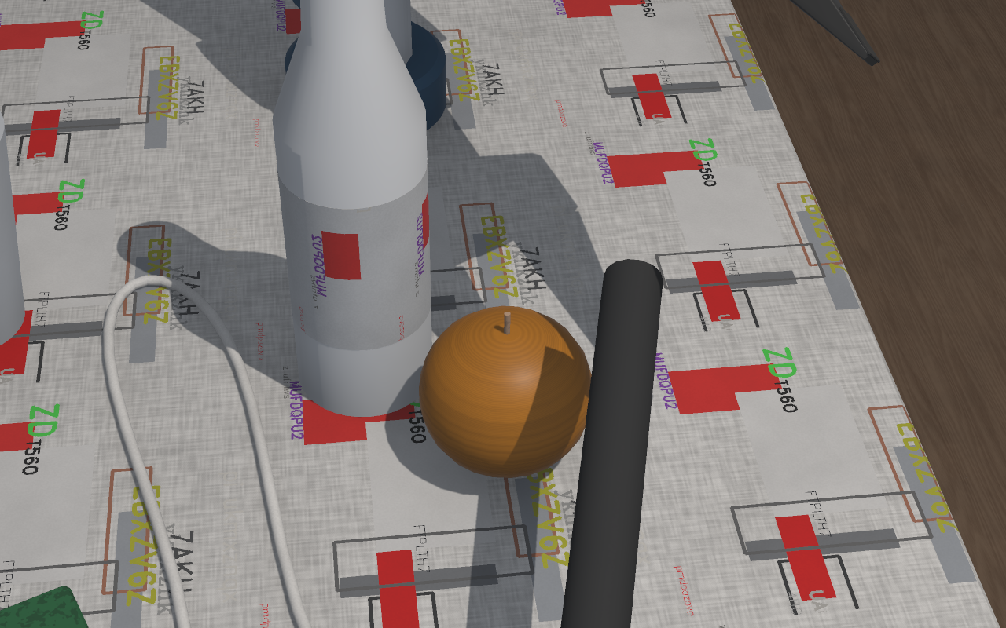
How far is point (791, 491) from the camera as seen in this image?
0.68m

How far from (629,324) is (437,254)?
23.0 centimetres

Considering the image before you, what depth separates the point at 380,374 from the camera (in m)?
0.69

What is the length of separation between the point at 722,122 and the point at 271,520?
1.167 feet

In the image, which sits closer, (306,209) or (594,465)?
(594,465)

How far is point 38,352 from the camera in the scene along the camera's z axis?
0.74 m

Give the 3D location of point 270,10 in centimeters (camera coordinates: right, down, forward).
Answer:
(-13.6, -17.8, 95.6)

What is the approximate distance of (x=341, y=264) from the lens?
651 mm

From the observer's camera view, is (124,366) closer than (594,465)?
No

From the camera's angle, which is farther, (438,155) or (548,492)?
(438,155)

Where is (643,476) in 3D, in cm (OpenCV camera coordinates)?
(4.7, 5.5, 54.9)

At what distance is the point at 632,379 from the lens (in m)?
0.56

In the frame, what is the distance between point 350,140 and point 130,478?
17.9 cm

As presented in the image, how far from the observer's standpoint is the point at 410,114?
24.63 inches

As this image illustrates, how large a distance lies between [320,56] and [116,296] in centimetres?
21.1

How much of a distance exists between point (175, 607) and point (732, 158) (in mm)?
386

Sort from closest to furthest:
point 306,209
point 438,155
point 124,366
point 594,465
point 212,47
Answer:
point 594,465 < point 306,209 < point 124,366 < point 438,155 < point 212,47

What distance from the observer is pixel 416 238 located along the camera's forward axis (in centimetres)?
66.1

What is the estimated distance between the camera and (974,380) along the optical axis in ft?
6.23

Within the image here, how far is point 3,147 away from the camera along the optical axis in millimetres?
687

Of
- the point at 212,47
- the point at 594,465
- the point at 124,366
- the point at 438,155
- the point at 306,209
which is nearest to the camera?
the point at 594,465

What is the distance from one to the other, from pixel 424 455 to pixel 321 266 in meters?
0.10

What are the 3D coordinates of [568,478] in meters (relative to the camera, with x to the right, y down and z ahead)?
(0.027, 0.069, 0.684)
